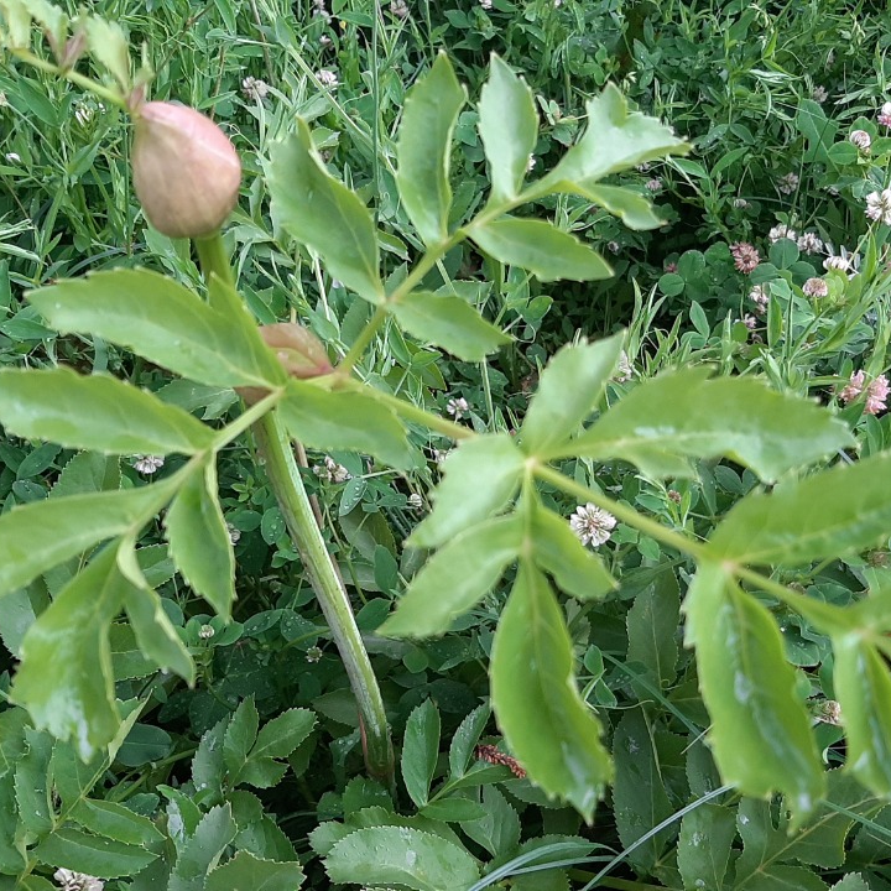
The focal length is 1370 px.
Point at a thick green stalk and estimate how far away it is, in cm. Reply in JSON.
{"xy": [316, 552], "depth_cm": 37.0}
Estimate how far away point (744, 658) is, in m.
0.278
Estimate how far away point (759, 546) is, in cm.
28.7
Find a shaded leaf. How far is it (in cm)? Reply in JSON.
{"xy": [546, 698], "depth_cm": 28.2}
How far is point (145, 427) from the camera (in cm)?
30.2
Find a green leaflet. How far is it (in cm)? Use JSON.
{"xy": [712, 425], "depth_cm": 29.5}
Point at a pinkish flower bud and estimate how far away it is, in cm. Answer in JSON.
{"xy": [182, 170], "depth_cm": 30.2}
